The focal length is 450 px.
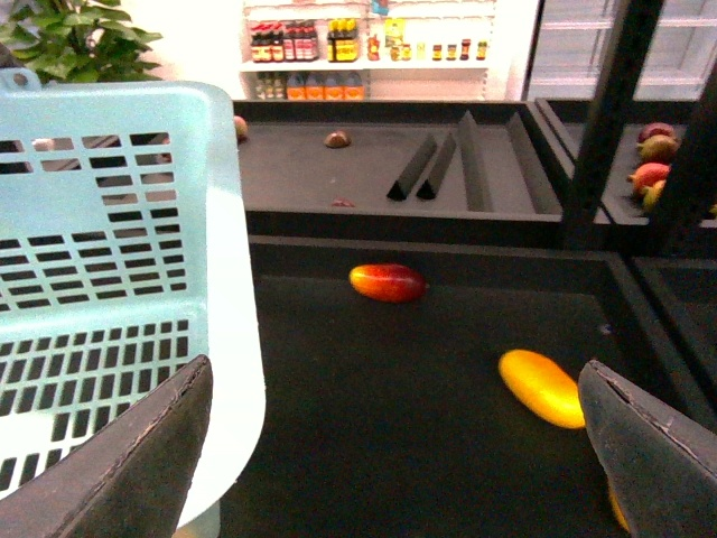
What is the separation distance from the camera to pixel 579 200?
2.337 ft

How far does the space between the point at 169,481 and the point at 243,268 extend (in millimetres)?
125

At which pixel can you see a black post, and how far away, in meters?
(605, 112), 0.639 meters

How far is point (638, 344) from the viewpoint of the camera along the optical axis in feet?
2.033

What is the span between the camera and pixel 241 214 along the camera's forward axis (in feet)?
0.733

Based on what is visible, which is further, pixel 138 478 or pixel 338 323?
pixel 338 323

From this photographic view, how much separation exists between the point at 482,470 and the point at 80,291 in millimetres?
448

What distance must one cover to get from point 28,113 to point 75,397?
217 mm

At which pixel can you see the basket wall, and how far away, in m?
(113, 291), 0.385 m

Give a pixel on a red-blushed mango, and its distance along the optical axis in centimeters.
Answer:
[387,281], 72.6 centimeters

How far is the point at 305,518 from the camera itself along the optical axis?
460mm

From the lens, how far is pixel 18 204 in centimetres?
31.0

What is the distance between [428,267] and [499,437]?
303 mm

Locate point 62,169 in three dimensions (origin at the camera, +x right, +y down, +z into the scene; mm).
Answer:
(-209, -74, 310)

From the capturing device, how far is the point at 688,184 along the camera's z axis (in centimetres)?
67.1

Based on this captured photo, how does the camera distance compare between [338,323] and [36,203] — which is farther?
[338,323]

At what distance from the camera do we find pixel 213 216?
0.727ft

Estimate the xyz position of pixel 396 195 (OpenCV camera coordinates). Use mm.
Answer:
(85, -181, 1023)

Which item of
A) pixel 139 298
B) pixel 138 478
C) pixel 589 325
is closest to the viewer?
pixel 138 478

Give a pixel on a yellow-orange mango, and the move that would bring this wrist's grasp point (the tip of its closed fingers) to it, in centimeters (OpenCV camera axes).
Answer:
(540, 387), offset (20.9, 11.2, 43.0)

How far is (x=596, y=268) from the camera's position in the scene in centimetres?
72.4
